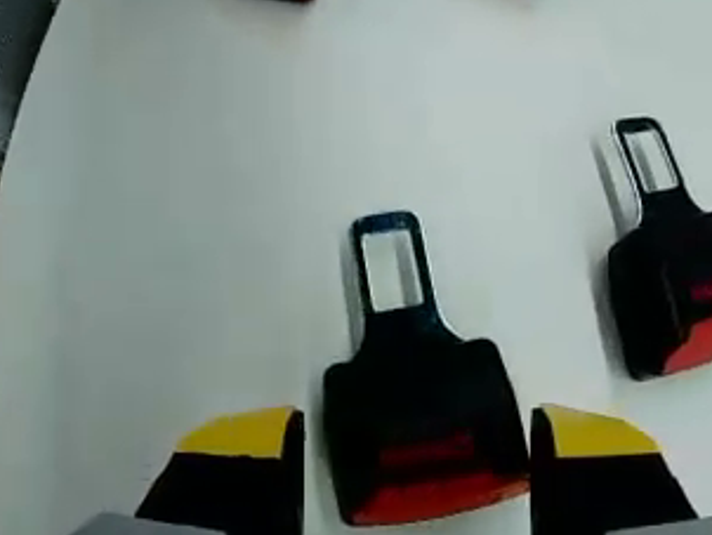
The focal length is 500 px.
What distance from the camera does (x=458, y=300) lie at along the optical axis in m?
0.156

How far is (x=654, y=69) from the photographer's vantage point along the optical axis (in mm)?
181

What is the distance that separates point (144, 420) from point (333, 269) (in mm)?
81

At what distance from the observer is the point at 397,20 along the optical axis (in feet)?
0.633

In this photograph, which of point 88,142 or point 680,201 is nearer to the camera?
point 680,201

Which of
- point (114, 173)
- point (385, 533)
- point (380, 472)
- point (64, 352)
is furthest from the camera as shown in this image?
point (114, 173)

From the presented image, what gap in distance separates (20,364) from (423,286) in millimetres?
150

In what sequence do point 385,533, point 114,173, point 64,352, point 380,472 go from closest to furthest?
point 380,472 → point 385,533 → point 64,352 → point 114,173

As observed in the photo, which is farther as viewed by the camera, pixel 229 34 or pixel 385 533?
pixel 229 34

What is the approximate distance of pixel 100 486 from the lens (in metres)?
0.141

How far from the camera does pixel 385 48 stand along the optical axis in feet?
0.617

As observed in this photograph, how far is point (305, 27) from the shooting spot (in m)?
0.194

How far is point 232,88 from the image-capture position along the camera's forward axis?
0.186 meters

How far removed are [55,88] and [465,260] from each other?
0.197 m

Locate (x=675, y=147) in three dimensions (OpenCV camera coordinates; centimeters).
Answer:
(12.9, -4.6, 16.8)

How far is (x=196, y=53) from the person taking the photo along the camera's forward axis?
0.193 meters

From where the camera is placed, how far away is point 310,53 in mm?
189

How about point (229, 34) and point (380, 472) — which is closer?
point (380, 472)

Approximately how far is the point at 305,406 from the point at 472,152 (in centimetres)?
10.4

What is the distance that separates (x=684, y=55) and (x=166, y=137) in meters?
0.235

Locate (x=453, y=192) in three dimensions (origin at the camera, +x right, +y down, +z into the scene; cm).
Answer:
(3.3, -2.6, 16.7)

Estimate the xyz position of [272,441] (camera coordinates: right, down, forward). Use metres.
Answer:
(-0.017, 0.036, 0.097)

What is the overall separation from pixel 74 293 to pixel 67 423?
0.154 feet
